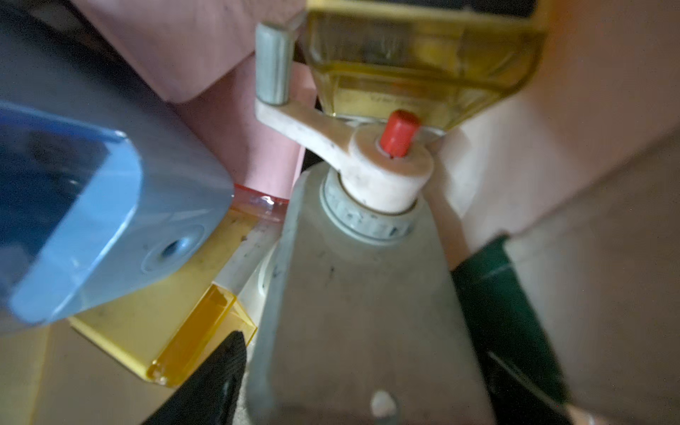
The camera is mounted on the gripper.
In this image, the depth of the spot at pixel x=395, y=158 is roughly 7.3 cm.
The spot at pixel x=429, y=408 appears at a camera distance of 5.2 cm.
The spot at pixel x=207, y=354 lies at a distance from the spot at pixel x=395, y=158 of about 11.2 cm.
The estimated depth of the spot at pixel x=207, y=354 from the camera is 10.7 cm.
